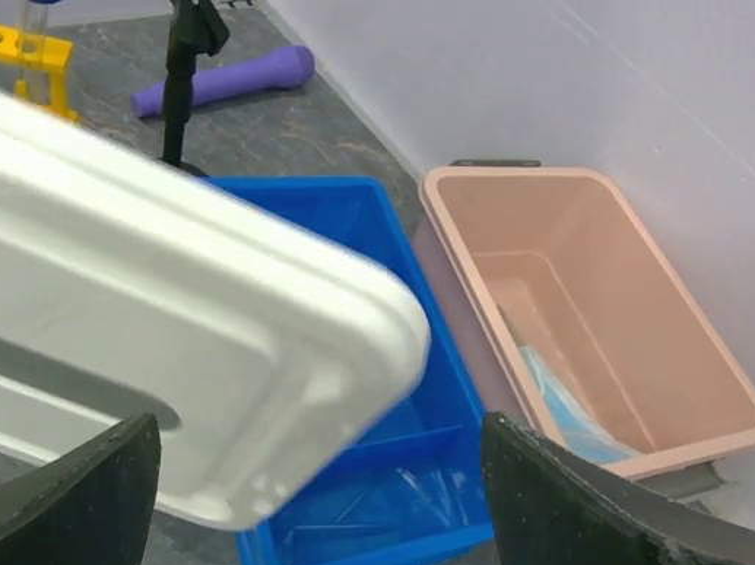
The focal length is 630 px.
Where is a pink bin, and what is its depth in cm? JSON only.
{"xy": [644, 278], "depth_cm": 57.2}
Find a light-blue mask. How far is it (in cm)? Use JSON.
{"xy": [571, 409], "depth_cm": 57.5}
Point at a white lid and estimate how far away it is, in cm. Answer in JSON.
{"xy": [46, 263], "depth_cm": 17.7}
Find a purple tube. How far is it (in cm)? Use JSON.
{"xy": [228, 81], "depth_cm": 71.7}
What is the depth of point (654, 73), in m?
0.540
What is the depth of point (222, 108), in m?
0.732
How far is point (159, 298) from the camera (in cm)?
18.1
